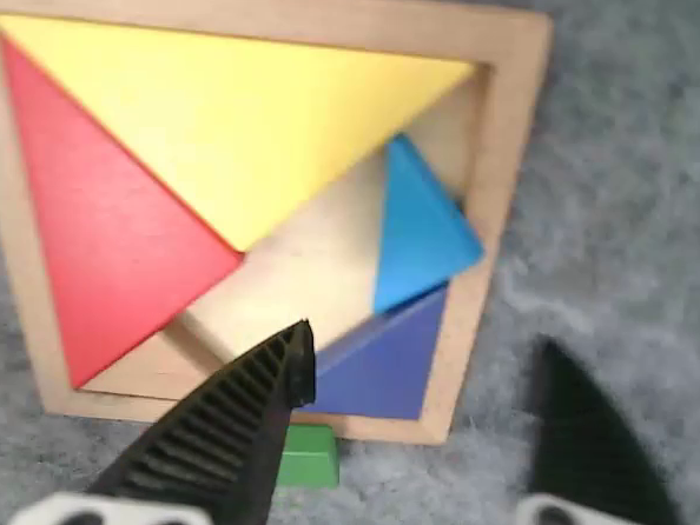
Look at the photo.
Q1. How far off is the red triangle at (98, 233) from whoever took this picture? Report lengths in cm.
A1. 14.7

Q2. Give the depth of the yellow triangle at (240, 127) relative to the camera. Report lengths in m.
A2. 0.133

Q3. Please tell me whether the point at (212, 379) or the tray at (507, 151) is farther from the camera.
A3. tray at (507, 151)

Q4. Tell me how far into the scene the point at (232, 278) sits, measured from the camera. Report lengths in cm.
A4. 15.8

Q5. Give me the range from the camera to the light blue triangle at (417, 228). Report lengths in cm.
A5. 14.1

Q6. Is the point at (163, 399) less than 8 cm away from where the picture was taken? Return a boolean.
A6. False

